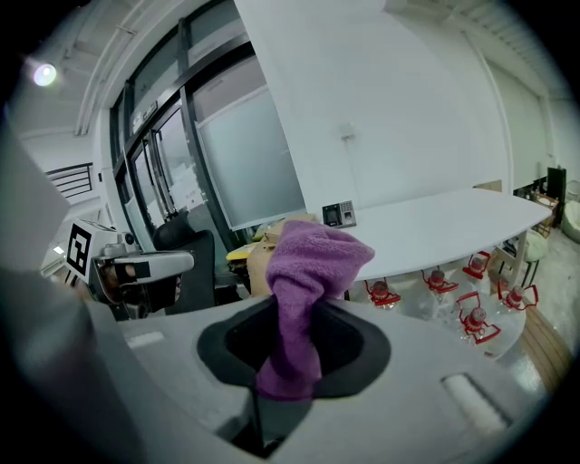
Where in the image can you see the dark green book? No dark green book in view, so I can't say.
I'd like the distance from the camera to the spot at pixel (299,173). A rough figure will do. The spot at pixel (299,173) sits about 823 mm away.
I want to know how far the purple cloth is from the camera. A rough figure will do. Its depth is about 95 mm.
Can you tell how far the spot at pixel (240,249) is from the camera? A rough figure will do. The depth is 1131 mm.
